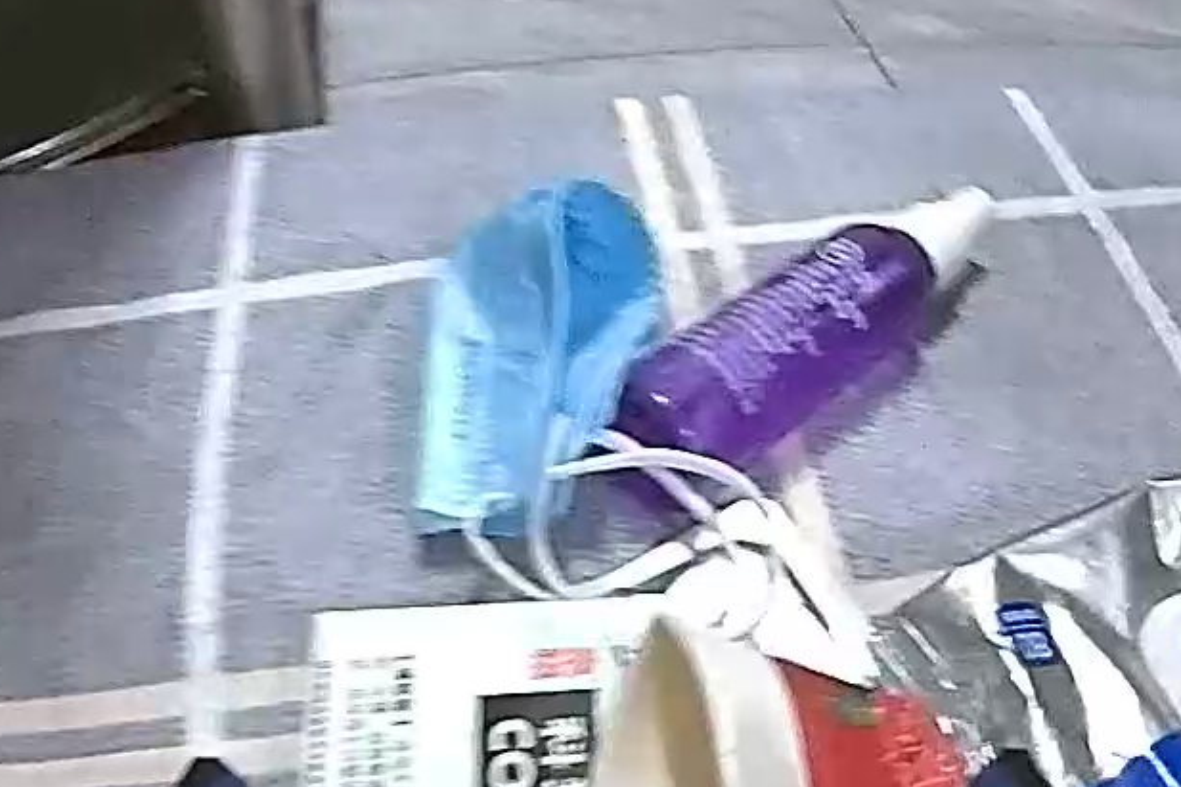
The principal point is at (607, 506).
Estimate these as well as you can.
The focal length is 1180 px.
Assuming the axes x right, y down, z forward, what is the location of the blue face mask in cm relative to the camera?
(-1.4, -2.6, 24.2)

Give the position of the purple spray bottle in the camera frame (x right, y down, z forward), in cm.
(3.8, -2.8, 24.7)

